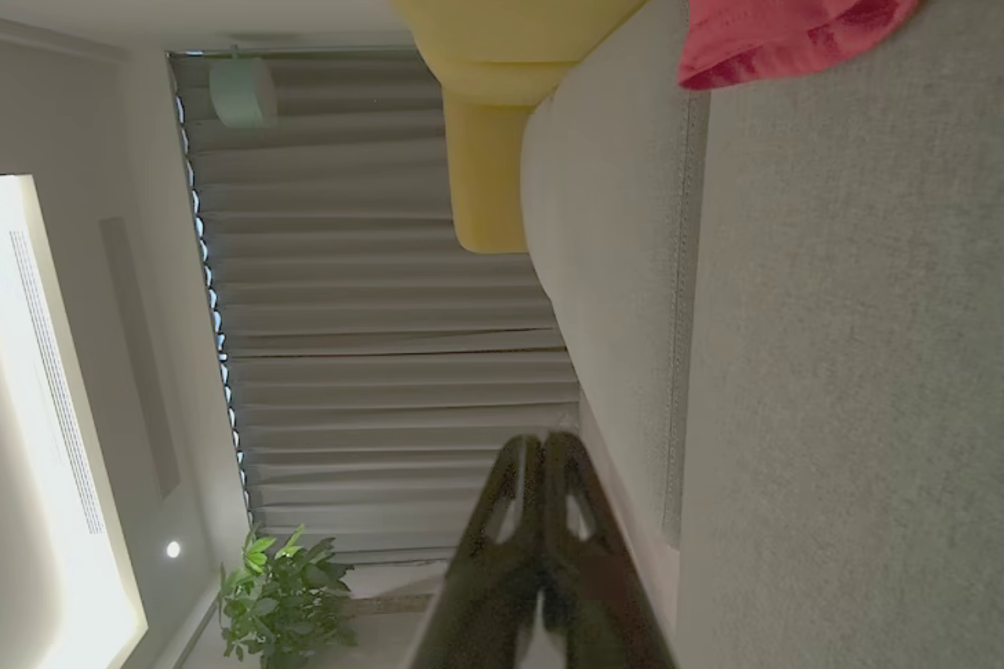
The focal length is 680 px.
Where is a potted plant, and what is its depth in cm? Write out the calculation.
Position in the image: (287, 592)
Edge pixels: (224, 620), (341, 611)
Size in the image = √((341 - 224)² + (620 - 611)²) = 117 px
Real size ≈ 57.3 cm
Distance = focal length × real size / size in the image = 680 × 57.3 / 117 = 333.0 cm
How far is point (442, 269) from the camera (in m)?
3.740
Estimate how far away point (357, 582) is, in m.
4.054
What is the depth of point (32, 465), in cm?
282.3
